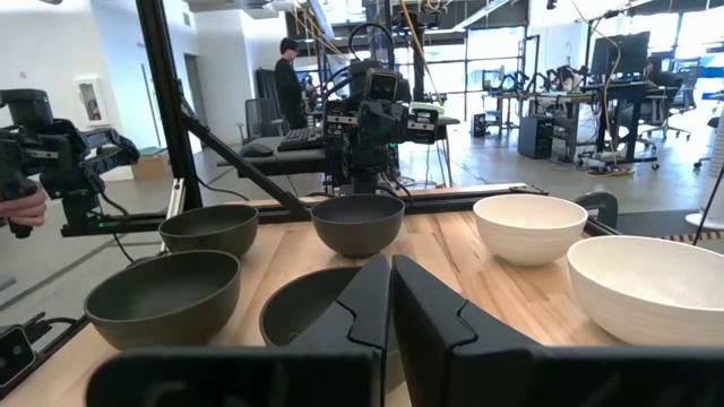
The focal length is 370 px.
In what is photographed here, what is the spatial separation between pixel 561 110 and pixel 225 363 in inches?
215.36

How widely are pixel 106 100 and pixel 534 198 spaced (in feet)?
18.09

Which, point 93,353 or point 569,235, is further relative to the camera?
point 569,235

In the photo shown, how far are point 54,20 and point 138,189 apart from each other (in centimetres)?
217.5

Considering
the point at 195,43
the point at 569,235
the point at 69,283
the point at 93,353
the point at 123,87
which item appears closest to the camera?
the point at 93,353

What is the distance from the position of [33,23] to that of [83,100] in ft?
3.04

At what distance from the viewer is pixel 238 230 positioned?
0.54m

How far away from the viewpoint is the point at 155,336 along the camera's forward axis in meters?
0.33

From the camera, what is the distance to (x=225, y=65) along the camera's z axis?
5324 millimetres

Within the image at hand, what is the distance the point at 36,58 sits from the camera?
14.299 feet

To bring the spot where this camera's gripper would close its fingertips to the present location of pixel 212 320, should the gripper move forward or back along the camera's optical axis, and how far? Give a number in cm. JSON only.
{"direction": "forward", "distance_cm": 25.1}

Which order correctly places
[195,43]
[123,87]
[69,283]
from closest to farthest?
[69,283] → [123,87] → [195,43]

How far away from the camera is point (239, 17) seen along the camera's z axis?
516.6 centimetres

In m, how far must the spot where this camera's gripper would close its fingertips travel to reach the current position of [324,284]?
0.29

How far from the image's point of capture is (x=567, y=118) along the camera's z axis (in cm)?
460.0

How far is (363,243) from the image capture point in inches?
21.50

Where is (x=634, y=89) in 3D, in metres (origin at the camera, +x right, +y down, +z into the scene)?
(3.007, -1.281, 3.986)

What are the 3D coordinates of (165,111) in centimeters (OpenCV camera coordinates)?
(-36.5, -17.9, 68.6)

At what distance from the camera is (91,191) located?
73.2 centimetres

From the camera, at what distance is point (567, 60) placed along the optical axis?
16.220ft

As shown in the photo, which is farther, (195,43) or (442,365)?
(195,43)

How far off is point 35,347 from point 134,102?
5.53 meters

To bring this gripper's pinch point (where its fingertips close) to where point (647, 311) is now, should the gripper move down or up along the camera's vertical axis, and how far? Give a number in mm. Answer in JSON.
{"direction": "down", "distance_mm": 69}

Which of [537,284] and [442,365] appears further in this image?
[537,284]

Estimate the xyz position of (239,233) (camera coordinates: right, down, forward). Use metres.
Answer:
(-0.180, 0.040, 0.549)

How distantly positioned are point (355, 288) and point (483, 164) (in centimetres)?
504.7

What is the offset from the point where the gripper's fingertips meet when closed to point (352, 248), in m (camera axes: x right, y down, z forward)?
(-0.022, 0.044, 0.442)
